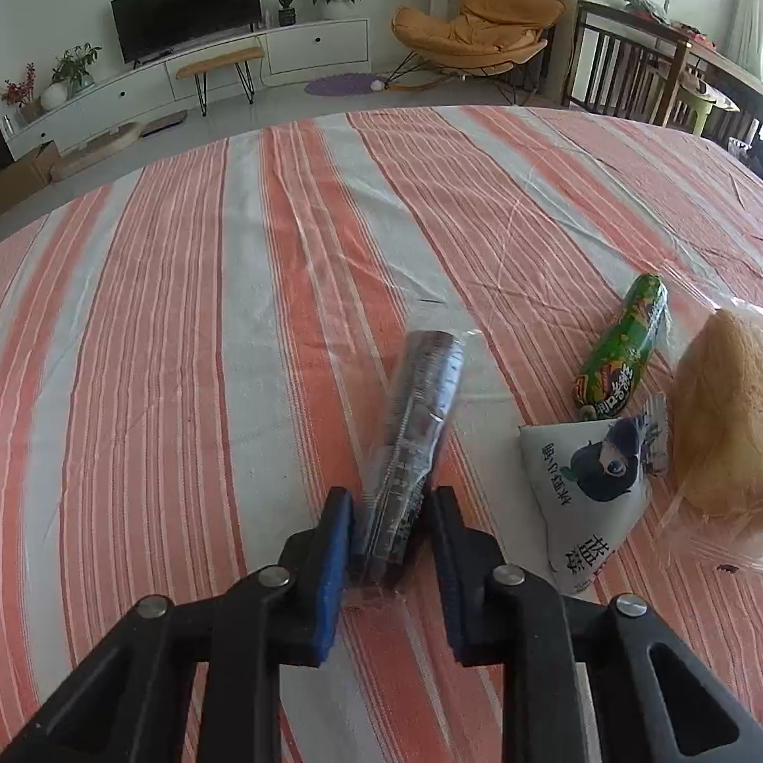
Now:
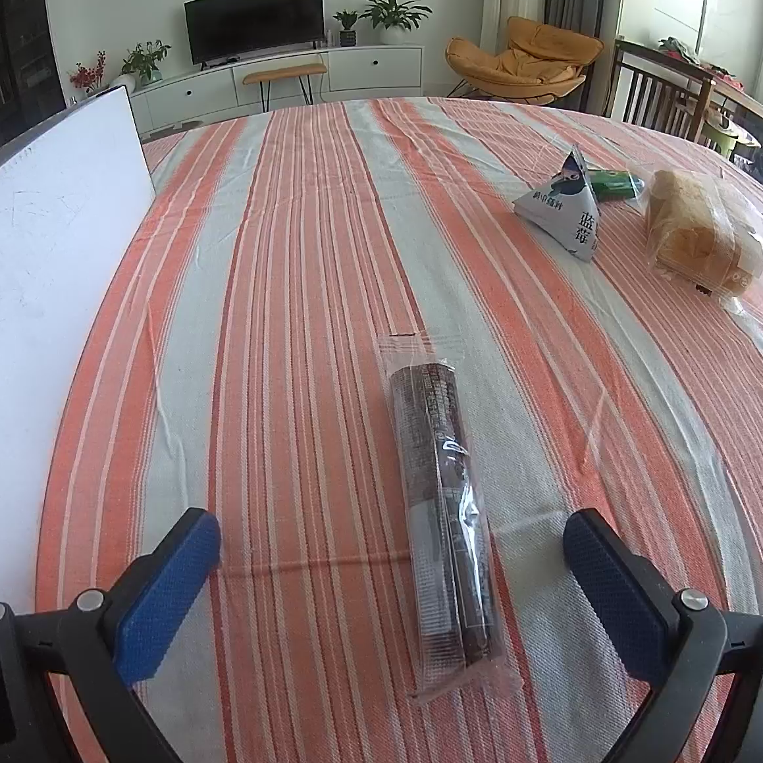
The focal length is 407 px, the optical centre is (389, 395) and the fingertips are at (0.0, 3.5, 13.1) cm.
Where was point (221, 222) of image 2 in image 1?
[42, 484]
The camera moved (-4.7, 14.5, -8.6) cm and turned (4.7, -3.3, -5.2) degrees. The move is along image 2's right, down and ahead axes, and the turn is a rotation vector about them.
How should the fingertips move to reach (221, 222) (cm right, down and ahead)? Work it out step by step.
Same point in image 1: (42, 484)
Lens distortion: too large to triangulate
Depth by eye ≈ 21.8 cm
Right of the camera ≈ -10.3 cm
Down from the camera ≈ -10.7 cm
Offset = (right, down, depth) - fingertips = (-10.3, -10.7, 21.8) - (0.0, 3.5, 13.1) = (-10.3, -14.2, 8.7) cm
Between the fingers? no
